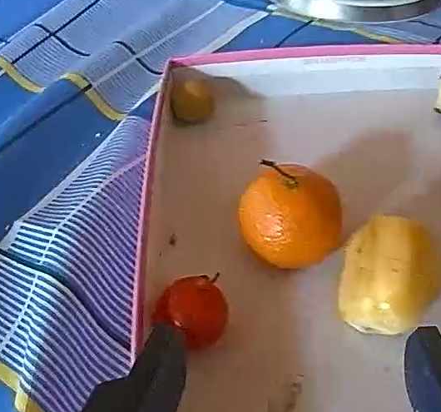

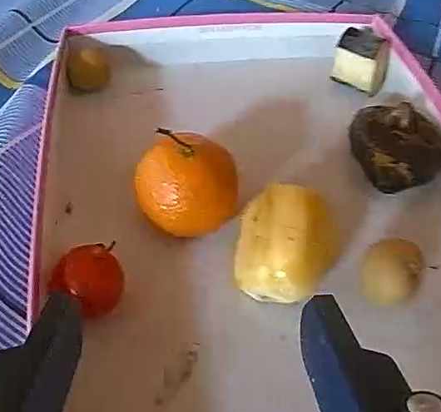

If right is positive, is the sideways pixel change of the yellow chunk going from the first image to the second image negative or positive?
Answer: negative
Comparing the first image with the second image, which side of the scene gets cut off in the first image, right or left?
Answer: right
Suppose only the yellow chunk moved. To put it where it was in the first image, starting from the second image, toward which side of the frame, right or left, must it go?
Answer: right
